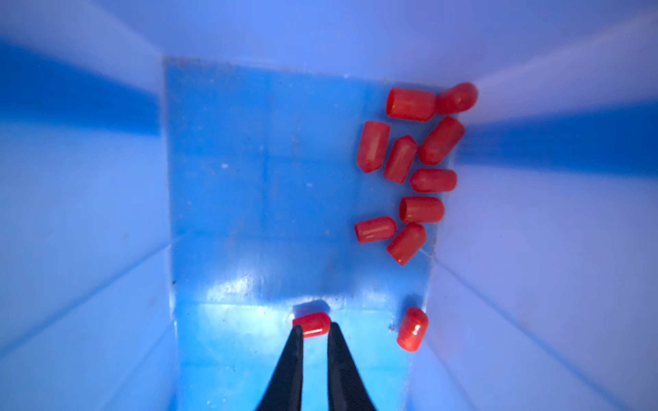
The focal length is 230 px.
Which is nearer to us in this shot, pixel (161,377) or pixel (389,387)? pixel (161,377)
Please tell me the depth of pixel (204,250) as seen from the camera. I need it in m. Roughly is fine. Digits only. 0.11
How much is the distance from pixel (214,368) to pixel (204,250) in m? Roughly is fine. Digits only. 0.06
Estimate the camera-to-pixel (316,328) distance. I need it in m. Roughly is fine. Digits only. 0.11
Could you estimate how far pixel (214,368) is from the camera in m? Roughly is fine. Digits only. 0.12
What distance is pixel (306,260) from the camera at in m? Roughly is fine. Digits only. 0.11
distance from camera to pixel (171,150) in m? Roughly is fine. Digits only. 0.10
